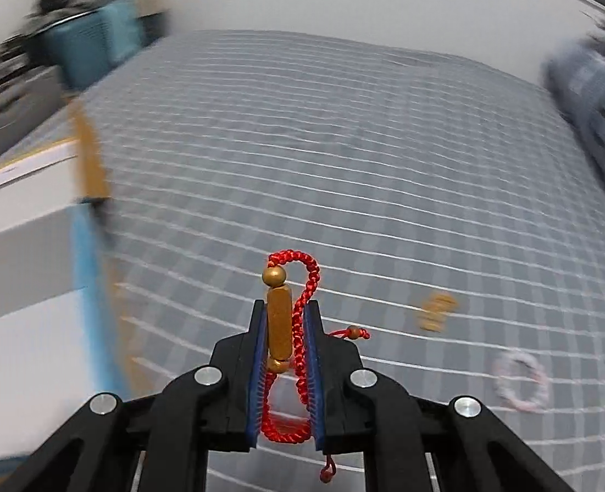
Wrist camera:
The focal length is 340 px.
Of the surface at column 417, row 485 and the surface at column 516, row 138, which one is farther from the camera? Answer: surface at column 516, row 138
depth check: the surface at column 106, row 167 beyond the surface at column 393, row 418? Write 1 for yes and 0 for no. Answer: 1
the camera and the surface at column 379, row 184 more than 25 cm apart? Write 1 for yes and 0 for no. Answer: 1
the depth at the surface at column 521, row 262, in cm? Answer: 41
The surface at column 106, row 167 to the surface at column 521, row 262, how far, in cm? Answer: 71
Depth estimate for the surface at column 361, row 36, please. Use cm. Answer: 94
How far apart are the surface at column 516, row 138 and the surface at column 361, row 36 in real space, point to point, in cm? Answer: 60
